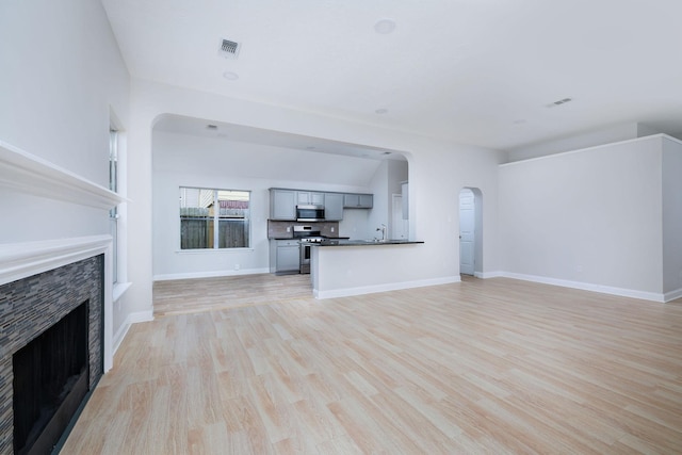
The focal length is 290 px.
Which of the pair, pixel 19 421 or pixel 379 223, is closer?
pixel 19 421

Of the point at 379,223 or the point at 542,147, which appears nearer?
the point at 542,147

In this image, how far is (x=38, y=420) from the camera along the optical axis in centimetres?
143

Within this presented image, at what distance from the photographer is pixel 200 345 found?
2836 millimetres

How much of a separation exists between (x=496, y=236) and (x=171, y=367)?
6.68 meters

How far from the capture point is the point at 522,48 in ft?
9.54

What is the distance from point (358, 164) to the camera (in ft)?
25.8

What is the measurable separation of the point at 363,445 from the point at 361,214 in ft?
24.5

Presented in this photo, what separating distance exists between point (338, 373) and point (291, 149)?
214 inches

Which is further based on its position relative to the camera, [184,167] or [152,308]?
[184,167]

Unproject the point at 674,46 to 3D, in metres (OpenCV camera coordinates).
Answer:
(3.27, -1.78, 2.86)

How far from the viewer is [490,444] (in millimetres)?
1532

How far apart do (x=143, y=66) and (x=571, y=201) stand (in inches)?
280

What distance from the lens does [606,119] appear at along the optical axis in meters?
4.84

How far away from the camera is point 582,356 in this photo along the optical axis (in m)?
2.59

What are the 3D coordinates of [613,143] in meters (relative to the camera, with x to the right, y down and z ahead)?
(4.67, -1.44, 5.01)

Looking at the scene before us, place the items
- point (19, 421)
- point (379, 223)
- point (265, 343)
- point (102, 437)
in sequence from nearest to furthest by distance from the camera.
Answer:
point (19, 421) → point (102, 437) → point (265, 343) → point (379, 223)

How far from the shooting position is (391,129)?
17.4 feet

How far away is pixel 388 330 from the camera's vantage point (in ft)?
10.7

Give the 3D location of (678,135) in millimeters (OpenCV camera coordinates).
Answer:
(6475, -1759, 5602)

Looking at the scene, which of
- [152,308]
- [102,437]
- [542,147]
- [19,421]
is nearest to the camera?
[19,421]

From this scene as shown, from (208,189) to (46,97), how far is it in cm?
578

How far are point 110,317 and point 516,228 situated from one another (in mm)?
7091
